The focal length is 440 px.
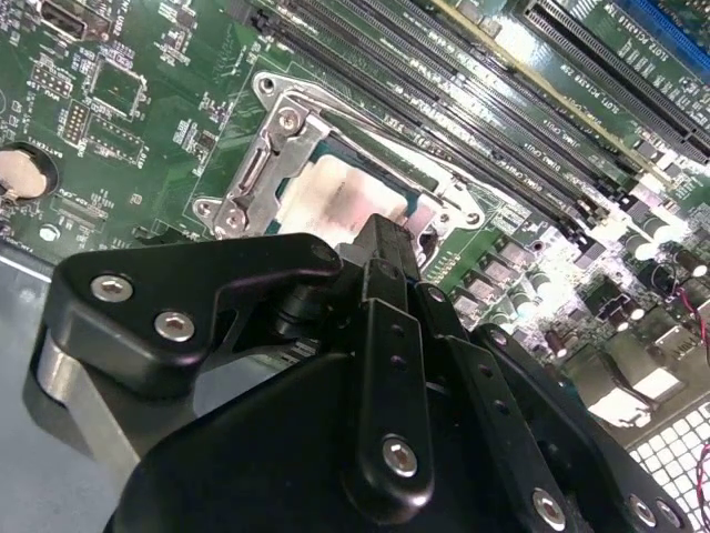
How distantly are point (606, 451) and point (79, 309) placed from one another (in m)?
0.101

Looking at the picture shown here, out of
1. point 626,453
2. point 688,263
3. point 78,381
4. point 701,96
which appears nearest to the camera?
point 78,381

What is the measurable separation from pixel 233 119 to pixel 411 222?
0.078 meters

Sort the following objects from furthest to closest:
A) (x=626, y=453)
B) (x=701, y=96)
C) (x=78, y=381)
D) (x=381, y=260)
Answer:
(x=701, y=96) → (x=381, y=260) → (x=626, y=453) → (x=78, y=381)

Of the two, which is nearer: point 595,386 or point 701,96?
point 701,96

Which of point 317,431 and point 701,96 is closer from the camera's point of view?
point 317,431

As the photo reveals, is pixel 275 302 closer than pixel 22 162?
Yes

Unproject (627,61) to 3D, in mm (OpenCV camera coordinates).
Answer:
(95, -70, 150)

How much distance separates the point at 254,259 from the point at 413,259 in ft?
0.207

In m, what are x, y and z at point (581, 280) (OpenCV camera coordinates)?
(0.103, 0.007, 0.197)

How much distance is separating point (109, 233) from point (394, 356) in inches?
6.22

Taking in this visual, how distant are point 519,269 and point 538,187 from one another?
0.039 metres

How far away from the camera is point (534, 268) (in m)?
0.194

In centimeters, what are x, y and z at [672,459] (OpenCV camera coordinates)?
(13.4, 8.2, 18.2)

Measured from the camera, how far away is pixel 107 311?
6.6 centimetres

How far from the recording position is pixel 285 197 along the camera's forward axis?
17.1 cm

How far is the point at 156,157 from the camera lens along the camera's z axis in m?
0.171

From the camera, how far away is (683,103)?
0.157m

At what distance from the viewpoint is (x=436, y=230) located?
0.588ft

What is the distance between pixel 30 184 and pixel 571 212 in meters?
0.215

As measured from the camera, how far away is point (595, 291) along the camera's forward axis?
0.654ft

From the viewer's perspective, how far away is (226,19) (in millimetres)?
147

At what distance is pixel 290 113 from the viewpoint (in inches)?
6.13
